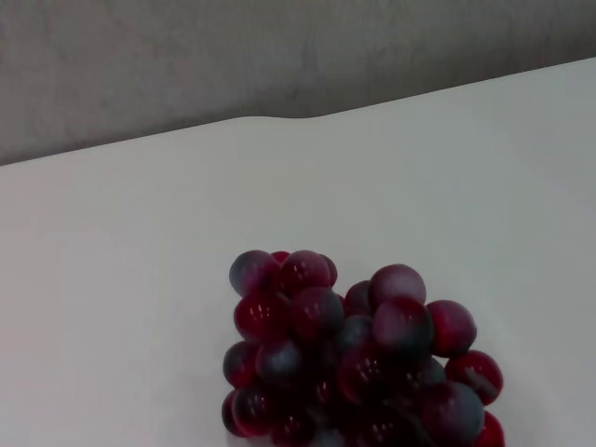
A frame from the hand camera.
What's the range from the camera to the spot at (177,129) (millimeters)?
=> Roughly 427 mm.
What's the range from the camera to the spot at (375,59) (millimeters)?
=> Roughly 425 mm.
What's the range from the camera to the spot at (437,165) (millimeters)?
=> Roughly 349 mm.
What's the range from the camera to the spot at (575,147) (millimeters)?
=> Roughly 349 mm.
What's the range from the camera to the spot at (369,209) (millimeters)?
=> Roughly 322 mm.
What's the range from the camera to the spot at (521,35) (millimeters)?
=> Roughly 441 mm.
